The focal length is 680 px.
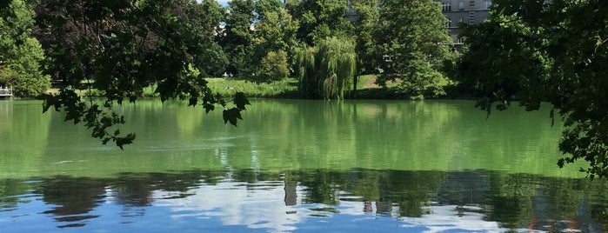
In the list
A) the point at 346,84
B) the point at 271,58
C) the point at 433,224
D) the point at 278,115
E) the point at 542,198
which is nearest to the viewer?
the point at 433,224

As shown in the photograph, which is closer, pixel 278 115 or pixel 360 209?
pixel 360 209

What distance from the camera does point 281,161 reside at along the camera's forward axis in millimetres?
13445

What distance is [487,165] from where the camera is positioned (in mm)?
12656

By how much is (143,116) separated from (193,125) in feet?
18.7

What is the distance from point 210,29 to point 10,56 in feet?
89.8

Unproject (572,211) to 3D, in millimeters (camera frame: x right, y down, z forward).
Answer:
(3096, 1097, 7816)

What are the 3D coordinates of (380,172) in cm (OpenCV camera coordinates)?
(131, 96, 1159)

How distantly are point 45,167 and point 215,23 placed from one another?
64.0m

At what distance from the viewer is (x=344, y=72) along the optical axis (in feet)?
152

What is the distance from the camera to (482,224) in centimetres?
712

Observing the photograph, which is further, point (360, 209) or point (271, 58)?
point (271, 58)

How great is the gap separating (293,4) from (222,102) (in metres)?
71.7

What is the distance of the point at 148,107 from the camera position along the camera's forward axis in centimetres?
3675

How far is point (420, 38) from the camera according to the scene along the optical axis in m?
51.4

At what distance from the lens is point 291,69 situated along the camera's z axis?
60.4 meters

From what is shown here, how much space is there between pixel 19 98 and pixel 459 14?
164ft

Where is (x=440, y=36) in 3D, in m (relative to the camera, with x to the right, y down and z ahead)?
(10.34, -6.03, 51.41)

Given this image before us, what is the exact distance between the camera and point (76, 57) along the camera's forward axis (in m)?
4.41

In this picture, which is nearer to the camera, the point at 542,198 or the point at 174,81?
the point at 174,81

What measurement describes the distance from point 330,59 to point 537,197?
123 ft

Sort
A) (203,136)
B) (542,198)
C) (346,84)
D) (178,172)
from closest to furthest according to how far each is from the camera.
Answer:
(542,198)
(178,172)
(203,136)
(346,84)

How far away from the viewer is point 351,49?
4784 cm
